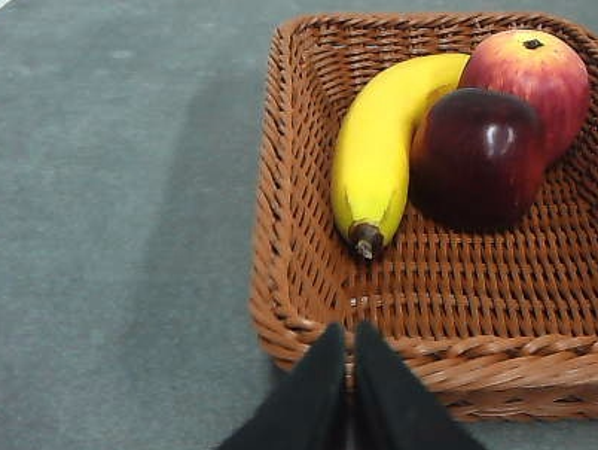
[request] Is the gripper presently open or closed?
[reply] Nearly or fully closed
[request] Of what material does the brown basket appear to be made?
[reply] Woven wicker or wicker-like material
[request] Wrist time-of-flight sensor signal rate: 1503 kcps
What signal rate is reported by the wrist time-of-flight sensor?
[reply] 1503 kcps
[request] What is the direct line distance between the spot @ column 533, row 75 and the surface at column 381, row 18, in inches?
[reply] approx. 5.1 inches
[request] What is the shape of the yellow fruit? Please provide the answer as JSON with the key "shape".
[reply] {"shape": "curved and elongated"}
